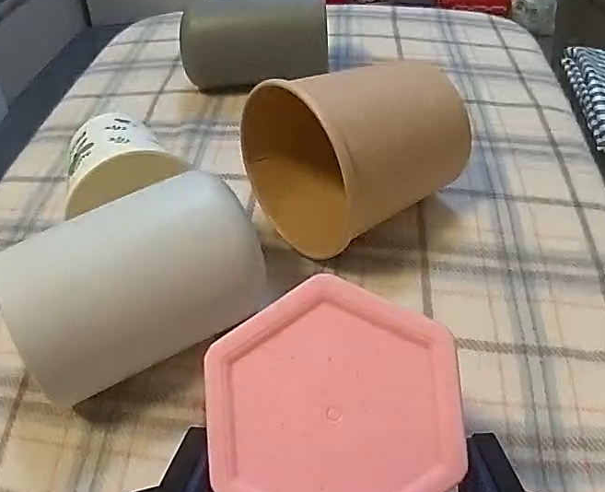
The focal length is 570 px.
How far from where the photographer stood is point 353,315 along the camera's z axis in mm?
109

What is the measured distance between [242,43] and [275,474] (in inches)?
13.14

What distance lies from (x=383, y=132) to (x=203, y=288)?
0.101 metres

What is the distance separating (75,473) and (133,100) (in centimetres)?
29.2

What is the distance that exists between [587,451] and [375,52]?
35.1cm

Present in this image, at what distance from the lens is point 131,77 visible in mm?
444

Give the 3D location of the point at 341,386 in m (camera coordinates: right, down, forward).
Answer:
(0.007, 0.026, 0.102)

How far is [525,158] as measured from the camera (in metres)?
0.336

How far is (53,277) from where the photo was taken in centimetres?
19.7

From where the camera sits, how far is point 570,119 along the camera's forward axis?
36.7 cm

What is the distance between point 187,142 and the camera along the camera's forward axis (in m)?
0.368

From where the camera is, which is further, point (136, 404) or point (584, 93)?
point (584, 93)

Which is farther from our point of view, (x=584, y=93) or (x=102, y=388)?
(x=584, y=93)

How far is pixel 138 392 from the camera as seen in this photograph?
235 millimetres

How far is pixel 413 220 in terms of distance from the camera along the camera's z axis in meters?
0.301

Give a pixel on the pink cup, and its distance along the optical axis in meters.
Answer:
[336,415], 0.100 meters

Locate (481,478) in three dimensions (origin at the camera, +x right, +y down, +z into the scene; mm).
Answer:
(33, 42, 94)

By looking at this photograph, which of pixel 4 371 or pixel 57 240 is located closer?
pixel 57 240
